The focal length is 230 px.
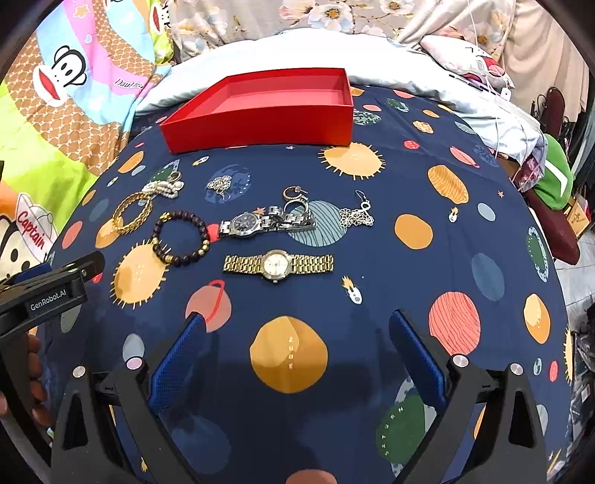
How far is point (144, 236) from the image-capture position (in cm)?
19.0

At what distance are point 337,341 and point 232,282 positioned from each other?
0.272ft

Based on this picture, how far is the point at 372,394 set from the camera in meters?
0.110

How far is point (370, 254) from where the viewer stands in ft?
0.532

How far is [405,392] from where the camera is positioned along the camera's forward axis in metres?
0.107

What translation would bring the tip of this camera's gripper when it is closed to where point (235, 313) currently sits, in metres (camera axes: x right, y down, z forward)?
(-0.042, 0.005, 0.015)

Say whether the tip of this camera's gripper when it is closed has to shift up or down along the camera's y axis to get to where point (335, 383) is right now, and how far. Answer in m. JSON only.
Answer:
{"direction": "down", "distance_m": 0.040}

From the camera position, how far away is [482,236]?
0.536 feet

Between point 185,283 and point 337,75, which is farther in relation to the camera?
point 337,75

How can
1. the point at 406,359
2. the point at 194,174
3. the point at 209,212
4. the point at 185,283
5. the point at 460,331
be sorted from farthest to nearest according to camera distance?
1. the point at 194,174
2. the point at 209,212
3. the point at 185,283
4. the point at 460,331
5. the point at 406,359

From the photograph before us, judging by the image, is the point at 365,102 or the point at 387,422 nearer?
the point at 387,422

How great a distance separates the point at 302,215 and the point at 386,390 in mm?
137

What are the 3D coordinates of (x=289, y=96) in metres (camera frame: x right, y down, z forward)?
(-0.016, -0.280, 0.351)

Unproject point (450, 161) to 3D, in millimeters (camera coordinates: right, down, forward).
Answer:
(189, -112, 225)

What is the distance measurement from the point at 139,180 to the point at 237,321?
0.249 metres

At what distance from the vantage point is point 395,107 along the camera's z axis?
12.33 inches

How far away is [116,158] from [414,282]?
501mm

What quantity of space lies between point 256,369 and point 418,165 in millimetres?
247

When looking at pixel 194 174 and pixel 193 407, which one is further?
pixel 194 174

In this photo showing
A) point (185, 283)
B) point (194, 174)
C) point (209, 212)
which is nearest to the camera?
point (185, 283)

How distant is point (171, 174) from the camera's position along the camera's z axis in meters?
0.240

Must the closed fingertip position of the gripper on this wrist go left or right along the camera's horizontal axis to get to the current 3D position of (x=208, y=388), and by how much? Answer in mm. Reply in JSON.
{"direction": "left", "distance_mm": 57}

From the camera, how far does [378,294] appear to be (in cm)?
14.5

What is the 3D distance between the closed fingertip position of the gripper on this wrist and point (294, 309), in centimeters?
1.6

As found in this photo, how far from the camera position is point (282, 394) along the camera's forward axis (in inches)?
4.51

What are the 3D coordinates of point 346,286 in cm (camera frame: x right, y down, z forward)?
(3.2, 2.4, 15.0)

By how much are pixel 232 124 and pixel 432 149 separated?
0.812ft
